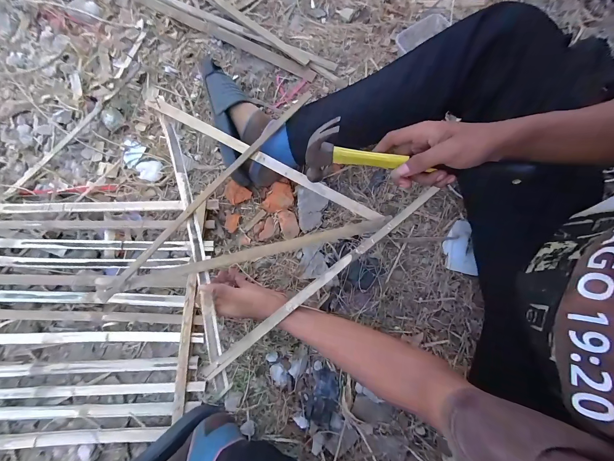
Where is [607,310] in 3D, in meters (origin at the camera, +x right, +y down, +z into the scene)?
(0.236, 0.062, 0.203)

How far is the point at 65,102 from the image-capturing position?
58.5 cm

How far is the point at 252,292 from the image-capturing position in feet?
1.386

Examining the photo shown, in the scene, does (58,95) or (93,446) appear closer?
(93,446)

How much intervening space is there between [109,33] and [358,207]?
0.739 meters

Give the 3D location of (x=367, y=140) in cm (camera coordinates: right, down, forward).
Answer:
(11.5, -17.1, 49.0)

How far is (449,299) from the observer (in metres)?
0.488

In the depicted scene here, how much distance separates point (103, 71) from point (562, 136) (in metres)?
0.873

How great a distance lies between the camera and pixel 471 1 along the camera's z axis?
23.50 inches

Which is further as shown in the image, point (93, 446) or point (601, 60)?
point (601, 60)

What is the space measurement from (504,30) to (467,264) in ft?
1.194

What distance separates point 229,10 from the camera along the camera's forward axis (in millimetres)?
595

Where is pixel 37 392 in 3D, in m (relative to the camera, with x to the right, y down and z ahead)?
(-0.474, 0.284, 0.455)

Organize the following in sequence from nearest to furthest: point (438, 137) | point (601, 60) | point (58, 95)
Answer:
point (438, 137), point (601, 60), point (58, 95)

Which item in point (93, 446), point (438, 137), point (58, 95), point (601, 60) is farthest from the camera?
point (58, 95)

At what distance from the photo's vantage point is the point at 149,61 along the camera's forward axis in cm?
61.4

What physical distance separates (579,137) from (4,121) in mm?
1035

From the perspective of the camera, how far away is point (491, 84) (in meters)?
0.362

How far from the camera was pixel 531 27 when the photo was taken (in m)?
0.350

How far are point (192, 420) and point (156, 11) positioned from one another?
2.871ft

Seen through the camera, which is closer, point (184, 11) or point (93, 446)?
point (93, 446)

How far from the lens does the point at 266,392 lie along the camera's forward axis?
1.492ft

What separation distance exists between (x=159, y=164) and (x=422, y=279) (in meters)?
0.585
